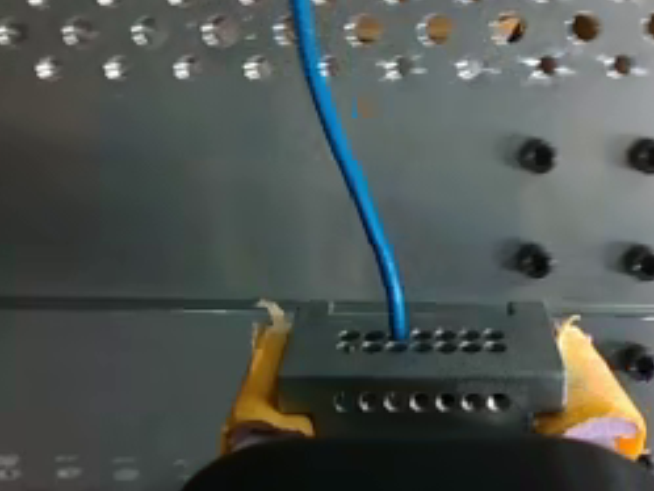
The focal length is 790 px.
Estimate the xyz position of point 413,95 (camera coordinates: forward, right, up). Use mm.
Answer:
(219, 24, 42)

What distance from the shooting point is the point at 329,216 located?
231 millimetres

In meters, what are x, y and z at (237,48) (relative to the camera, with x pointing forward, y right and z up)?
(0.225, -0.025, 0.055)

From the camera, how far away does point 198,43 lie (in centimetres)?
22.7

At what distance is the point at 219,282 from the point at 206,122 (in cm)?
4.7

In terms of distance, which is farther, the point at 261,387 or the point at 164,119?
the point at 164,119

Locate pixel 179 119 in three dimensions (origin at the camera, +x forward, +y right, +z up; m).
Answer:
(0.232, -0.042, 0.036)

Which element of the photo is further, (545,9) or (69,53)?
(69,53)

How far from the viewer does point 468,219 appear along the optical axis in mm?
224

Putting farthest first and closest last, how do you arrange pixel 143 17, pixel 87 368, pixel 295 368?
1. pixel 87 368
2. pixel 143 17
3. pixel 295 368

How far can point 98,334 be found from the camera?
0.251 m

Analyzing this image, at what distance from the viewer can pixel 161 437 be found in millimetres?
255

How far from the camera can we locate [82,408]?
257 millimetres

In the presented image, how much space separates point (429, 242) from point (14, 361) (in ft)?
0.440

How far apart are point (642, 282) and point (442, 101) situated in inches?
3.03

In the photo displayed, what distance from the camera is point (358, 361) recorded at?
0.115 meters

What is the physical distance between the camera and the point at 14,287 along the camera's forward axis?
0.252m

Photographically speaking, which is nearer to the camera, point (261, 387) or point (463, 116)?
point (261, 387)

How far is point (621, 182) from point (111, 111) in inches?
5.76

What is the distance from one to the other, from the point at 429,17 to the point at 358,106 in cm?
3.1

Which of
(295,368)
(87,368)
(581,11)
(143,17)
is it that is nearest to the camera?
(295,368)

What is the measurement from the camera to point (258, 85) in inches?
8.91

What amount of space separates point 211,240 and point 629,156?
0.123m
